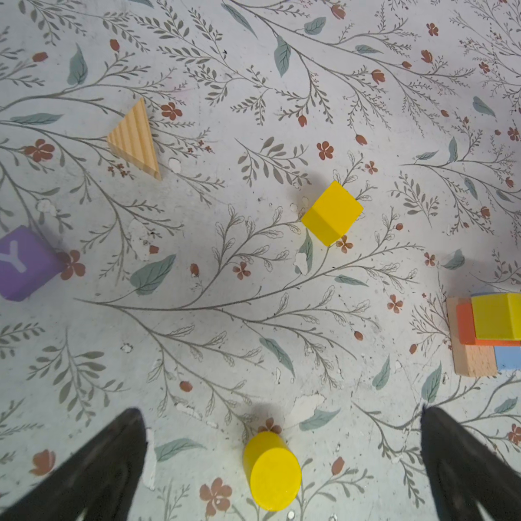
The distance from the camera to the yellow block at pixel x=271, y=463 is 16.6 centimeters.
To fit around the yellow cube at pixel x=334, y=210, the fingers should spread 3.9 centimeters.
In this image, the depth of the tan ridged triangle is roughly 20.0 centimeters.
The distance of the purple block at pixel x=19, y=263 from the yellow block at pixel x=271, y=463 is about 17.9 centimeters.
